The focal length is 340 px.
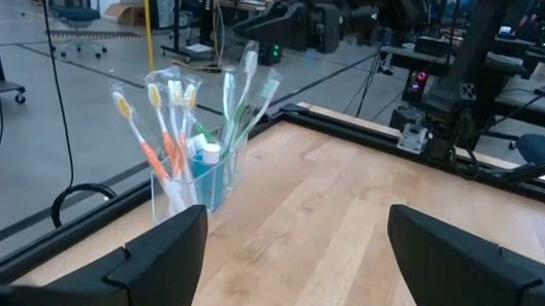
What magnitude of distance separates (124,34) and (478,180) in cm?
555.3

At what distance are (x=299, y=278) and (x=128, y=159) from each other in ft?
6.690

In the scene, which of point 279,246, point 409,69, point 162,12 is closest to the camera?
point 279,246

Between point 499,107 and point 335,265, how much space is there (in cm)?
101.5

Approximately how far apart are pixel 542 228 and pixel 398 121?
8.935ft

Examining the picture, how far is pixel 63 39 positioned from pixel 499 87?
5.070 metres

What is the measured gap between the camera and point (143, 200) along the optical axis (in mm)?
468

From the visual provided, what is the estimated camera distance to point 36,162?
78.13 inches

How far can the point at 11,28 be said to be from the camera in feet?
14.216

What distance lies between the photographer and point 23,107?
2609 millimetres

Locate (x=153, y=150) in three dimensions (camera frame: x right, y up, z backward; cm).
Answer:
(-14.4, 0.2, -40.0)

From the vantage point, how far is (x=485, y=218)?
22.05 inches

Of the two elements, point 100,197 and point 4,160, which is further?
point 4,160

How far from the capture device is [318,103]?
3676 mm

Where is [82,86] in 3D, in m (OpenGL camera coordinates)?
(-1.855, 0.653, -3.205)

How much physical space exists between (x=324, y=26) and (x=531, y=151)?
191.5 centimetres

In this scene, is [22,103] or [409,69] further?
[22,103]

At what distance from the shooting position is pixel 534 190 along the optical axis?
2.117ft

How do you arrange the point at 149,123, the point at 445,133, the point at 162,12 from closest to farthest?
1. the point at 445,133
2. the point at 149,123
3. the point at 162,12

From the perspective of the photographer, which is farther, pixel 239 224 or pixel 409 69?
pixel 409 69

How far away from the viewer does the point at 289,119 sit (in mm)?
830

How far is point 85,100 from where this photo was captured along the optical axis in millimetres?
2916

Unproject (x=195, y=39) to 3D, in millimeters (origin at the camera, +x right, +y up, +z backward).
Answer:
(-1155, 1697, -4993)
